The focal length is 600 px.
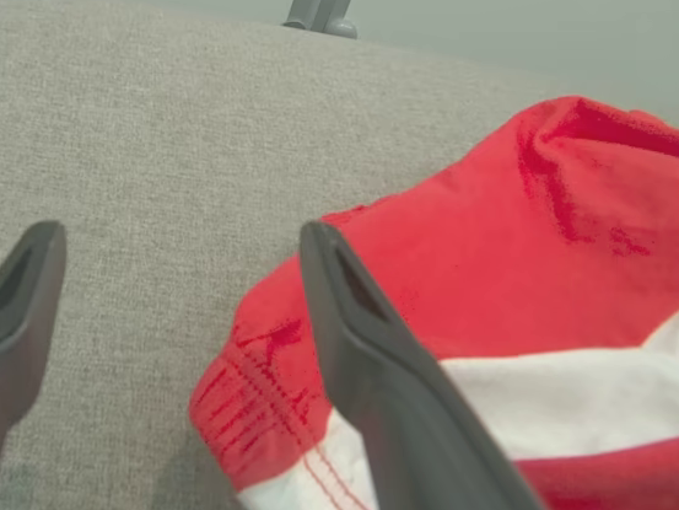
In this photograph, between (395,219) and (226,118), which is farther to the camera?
(226,118)

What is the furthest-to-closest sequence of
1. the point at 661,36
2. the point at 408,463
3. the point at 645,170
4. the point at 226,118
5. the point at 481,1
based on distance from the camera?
the point at 661,36 > the point at 481,1 > the point at 226,118 > the point at 645,170 > the point at 408,463

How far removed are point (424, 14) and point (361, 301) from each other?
706 millimetres

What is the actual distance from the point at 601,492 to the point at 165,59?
0.831 ft

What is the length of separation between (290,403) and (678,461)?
79 mm

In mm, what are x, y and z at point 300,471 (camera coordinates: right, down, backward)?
(-8, 42, -122)

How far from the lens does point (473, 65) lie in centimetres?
42.9

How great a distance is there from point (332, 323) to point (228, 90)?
226 mm

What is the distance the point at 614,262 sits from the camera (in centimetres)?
21.5

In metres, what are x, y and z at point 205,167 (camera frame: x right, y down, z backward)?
(-0.054, -0.036, -0.244)

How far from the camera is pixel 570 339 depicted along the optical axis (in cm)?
18.9

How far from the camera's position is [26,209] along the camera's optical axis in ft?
0.639

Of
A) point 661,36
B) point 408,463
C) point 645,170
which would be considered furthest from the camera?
point 661,36

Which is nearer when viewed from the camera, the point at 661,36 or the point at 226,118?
the point at 226,118

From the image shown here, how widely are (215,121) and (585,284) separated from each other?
0.156m

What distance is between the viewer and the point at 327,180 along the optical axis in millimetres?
266

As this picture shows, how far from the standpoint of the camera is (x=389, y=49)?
41.0cm

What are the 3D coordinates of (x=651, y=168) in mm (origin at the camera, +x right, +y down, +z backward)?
(103, -30, -238)

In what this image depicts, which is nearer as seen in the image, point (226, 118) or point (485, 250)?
point (485, 250)

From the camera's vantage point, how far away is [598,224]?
0.226 metres

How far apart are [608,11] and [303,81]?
58.5 cm

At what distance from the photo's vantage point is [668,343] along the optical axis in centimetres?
18.7

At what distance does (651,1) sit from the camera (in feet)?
2.552
